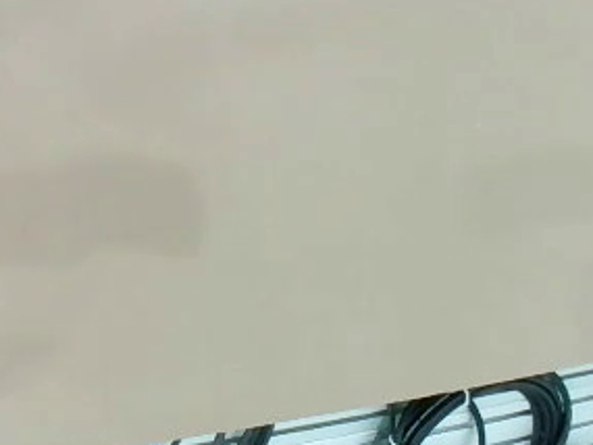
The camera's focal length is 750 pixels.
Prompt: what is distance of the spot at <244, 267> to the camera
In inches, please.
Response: 12.3 inches.

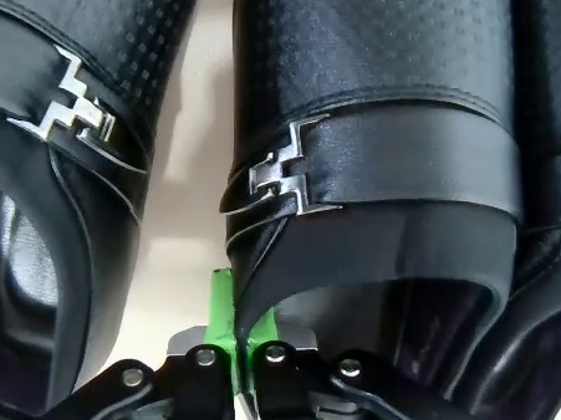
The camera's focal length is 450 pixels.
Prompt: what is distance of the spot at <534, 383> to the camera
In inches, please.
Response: 6.4 inches.

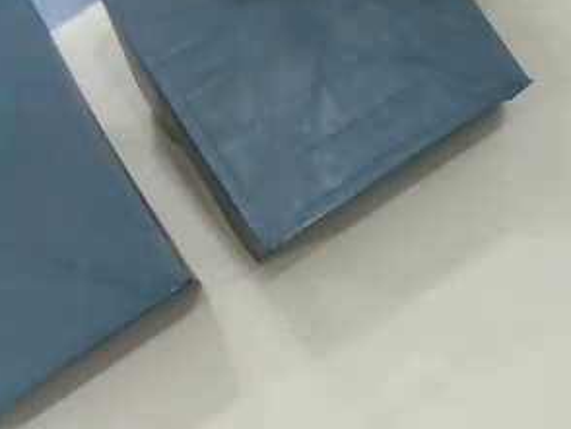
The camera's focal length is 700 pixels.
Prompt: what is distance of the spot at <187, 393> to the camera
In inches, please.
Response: 18.2 inches.

